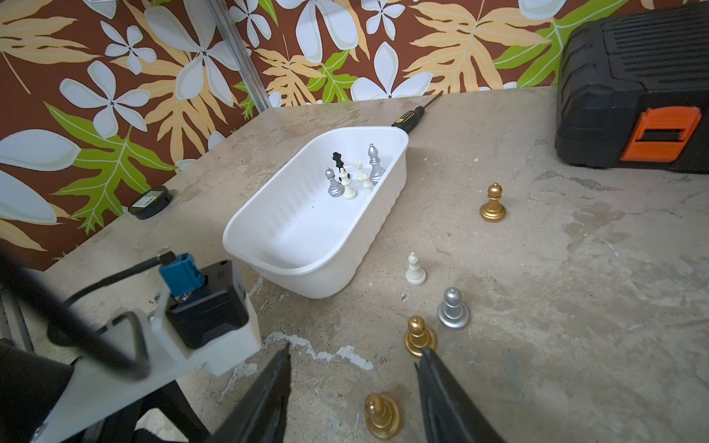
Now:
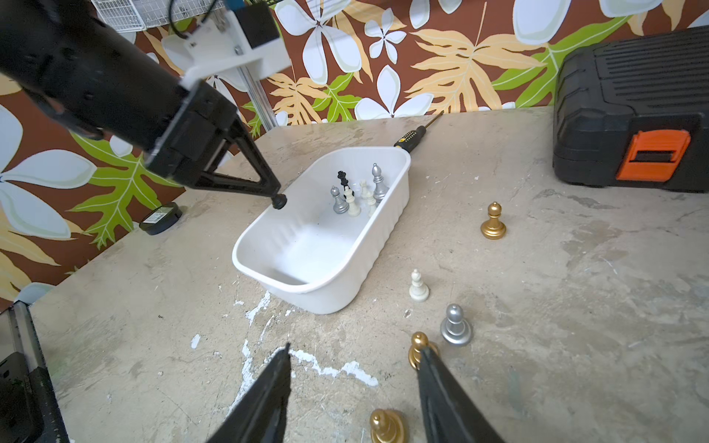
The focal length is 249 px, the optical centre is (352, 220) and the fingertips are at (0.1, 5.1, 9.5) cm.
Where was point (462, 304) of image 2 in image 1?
[459, 288]
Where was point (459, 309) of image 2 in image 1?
[457, 292]
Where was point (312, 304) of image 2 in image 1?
[306, 288]
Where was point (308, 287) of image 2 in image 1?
[302, 271]
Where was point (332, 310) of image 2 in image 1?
[327, 294]
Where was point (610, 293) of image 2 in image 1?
[611, 276]
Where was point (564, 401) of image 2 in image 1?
[562, 384]
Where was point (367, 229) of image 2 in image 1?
[362, 212]
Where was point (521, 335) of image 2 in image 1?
[519, 318]
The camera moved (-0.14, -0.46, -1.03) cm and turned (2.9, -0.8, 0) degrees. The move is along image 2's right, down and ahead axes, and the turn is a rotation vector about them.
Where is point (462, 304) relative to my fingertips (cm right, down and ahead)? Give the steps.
In image 1: (459, 288)
Lens distortion: small
Without the rotation = (459, 288) rotated by (-2.9, 0.8, 0) degrees = (465, 302)
Parallax in x = 465 - 462 = 3 px, too small to triangulate
Depth by eye ≈ 24.0 cm
Right of the camera ≈ 10.5 cm
Down from the camera ≈ 7.5 cm
Offset = (right, down, depth) - fingertips = (10.5, 7.5, 24.0) - (0.1, 5.1, 9.5) = (10.4, 2.4, 14.5) cm
Between the fingers? no
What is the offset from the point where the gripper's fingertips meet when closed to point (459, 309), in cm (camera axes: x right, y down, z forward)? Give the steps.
In image 1: (457, 292)
Lens distortion: small
Without the rotation = (457, 292) rotated by (-2.9, 0.8, 0) degrees = (463, 306)
Parallax in x = 463 - 459 = 4 px, too small to triangulate
Depth by eye ≈ 19.9 cm
Right of the camera ≈ 8.6 cm
Down from the camera ≈ 6.6 cm
Offset = (right, down, depth) - fingertips = (8.6, 6.6, 19.9) - (0.1, 5.1, 9.5) = (8.5, 1.5, 10.4) cm
Between the fingers? no
